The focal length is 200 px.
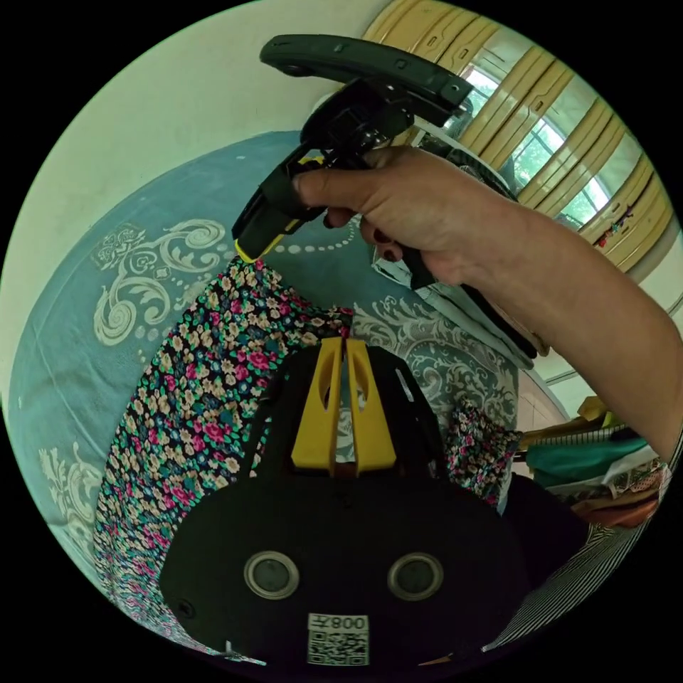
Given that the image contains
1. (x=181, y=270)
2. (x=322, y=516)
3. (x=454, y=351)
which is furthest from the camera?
(x=454, y=351)

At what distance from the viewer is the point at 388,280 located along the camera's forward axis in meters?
0.355

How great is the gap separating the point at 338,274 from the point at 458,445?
34.6 centimetres

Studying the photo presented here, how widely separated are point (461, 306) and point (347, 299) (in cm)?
23.7

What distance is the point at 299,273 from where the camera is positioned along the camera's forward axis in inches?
11.92

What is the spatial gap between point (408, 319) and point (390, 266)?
100 mm

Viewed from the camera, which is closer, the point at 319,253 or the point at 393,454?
the point at 393,454

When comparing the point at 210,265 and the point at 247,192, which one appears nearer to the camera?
the point at 210,265

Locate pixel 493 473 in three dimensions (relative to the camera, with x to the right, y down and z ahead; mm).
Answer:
(265, 223, 253)

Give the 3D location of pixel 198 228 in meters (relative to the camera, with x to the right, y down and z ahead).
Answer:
(-0.278, -0.228, 0.279)

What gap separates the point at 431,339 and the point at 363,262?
0.187 metres

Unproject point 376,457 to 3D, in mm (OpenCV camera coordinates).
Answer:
(11, 38, 64)

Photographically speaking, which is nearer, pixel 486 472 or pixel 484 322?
pixel 486 472

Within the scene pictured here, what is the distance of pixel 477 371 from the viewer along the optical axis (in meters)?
0.345

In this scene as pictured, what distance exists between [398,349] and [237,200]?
1.490 feet

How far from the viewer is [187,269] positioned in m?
0.246

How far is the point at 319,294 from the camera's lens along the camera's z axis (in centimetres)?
29.8

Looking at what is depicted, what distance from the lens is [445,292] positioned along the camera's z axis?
13.86 inches

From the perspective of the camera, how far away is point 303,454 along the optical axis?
6.4 cm

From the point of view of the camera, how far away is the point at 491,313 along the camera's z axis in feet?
1.139

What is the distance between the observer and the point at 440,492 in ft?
0.152

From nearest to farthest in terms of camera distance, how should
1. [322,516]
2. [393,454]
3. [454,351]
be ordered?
[322,516]
[393,454]
[454,351]

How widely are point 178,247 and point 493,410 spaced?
2.195ft
